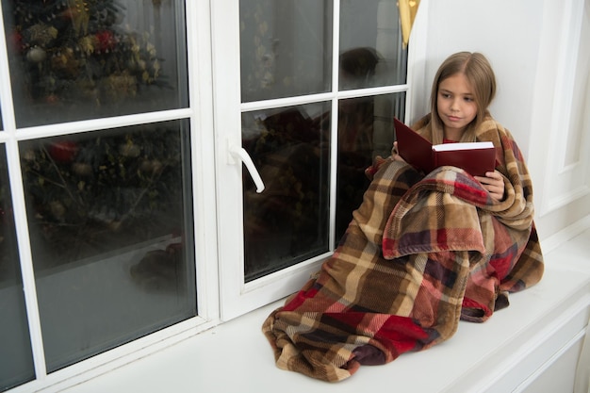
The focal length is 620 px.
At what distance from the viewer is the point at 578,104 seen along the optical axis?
77.9 inches

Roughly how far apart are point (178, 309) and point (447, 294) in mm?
627

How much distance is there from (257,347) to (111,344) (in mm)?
321

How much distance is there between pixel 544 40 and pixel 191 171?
3.40 ft

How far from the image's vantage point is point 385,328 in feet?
4.62

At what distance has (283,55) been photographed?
1.47 meters

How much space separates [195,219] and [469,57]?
868 millimetres

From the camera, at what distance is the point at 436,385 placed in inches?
51.4

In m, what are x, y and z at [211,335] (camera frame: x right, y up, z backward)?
(-0.20, -0.33, -1.46)

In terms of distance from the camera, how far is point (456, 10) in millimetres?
1814

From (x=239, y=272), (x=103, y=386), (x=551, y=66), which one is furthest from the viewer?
(x=551, y=66)

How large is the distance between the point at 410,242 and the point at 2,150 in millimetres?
881

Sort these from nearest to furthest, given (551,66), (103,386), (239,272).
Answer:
1. (103,386)
2. (239,272)
3. (551,66)

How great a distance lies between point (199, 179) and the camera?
4.46ft

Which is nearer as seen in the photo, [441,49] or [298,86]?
[298,86]

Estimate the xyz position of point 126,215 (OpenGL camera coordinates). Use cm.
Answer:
(-35, -4, -129)

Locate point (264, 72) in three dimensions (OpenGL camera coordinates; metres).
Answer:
(-0.07, 0.29, -1.44)

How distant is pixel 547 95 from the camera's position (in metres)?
1.79

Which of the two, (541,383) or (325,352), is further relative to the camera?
(541,383)

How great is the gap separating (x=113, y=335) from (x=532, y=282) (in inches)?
44.8

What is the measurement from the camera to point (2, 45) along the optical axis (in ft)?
3.36

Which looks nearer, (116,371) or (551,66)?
(116,371)

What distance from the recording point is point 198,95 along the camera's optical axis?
4.29ft
